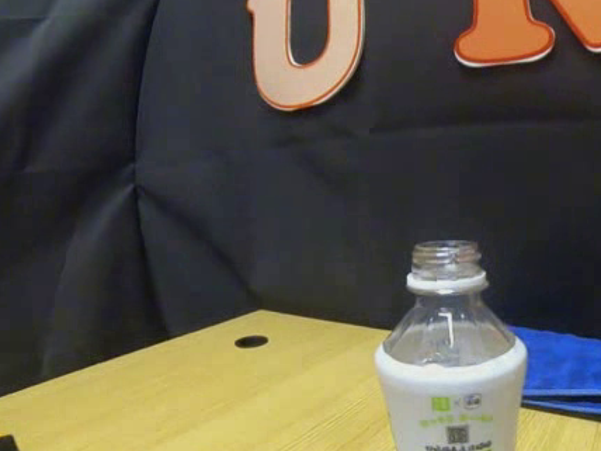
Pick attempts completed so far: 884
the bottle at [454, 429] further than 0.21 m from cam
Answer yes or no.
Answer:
No
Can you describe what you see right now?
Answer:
I see an open bottle with a white label by a light wooden table, with something blue to the right and a black backdrop with large orange and peach letters behind it.
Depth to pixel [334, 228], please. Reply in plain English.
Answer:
Close to 0.662 m.
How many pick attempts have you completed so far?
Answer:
884 pick attempts.
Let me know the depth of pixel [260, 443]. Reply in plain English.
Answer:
I'd estimate 0.381 m.
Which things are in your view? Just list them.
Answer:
A bottle, a wooden table, a blue cloth, a black backdrop and large letters.
